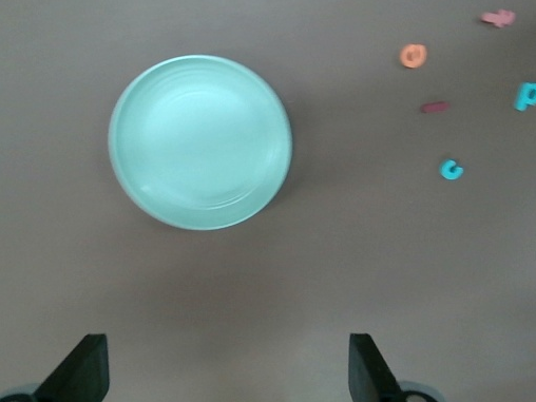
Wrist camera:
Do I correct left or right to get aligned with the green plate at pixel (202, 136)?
left
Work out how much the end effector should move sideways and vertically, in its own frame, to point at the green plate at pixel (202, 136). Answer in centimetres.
left by 5.1, up by 9.4
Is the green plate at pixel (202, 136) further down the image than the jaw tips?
no
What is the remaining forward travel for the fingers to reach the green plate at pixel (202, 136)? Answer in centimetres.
31.3
